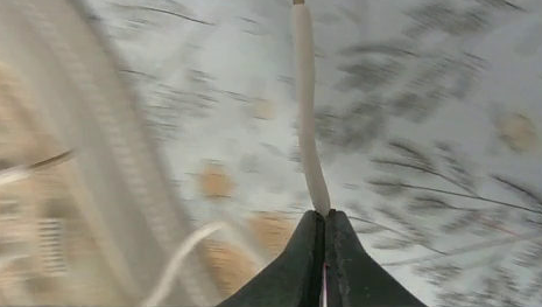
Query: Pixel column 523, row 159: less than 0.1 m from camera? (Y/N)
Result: N
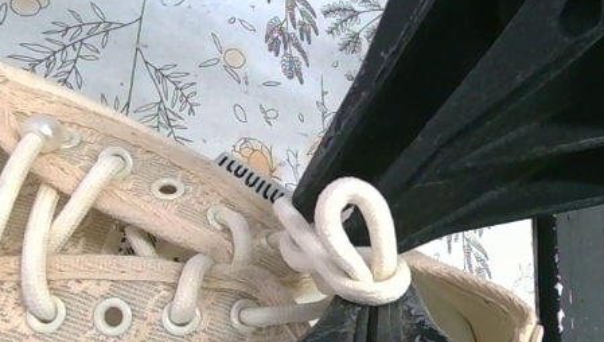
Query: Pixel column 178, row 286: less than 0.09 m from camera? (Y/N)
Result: N
